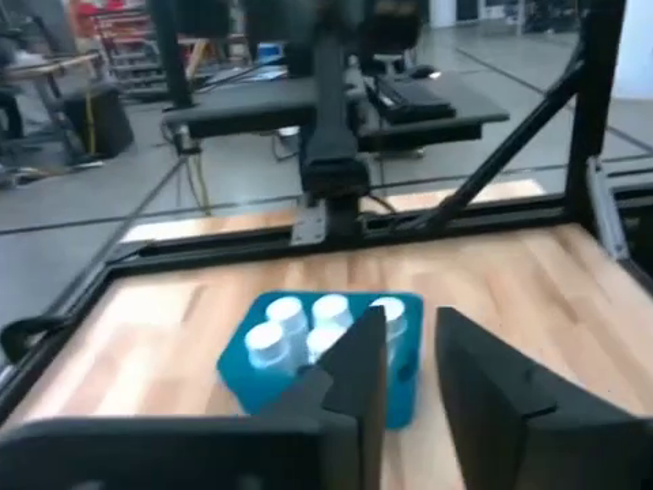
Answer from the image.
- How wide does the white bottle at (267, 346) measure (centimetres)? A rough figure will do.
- Roughly 4 centimetres
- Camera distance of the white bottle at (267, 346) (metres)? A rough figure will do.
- Roughly 0.40 metres
